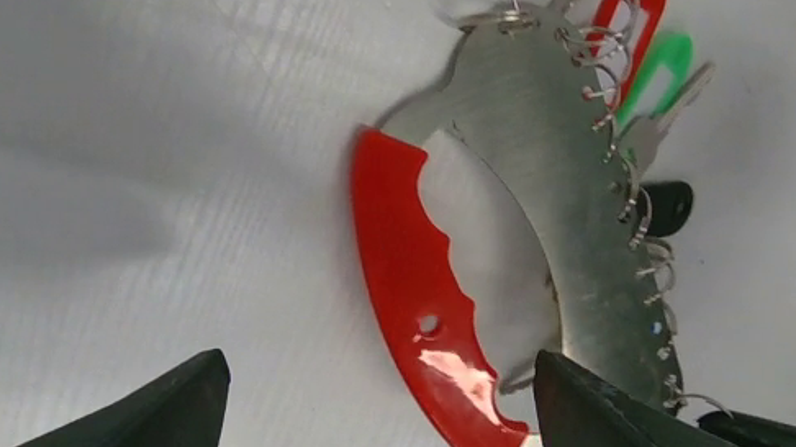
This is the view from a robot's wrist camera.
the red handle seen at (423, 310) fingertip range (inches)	1.6
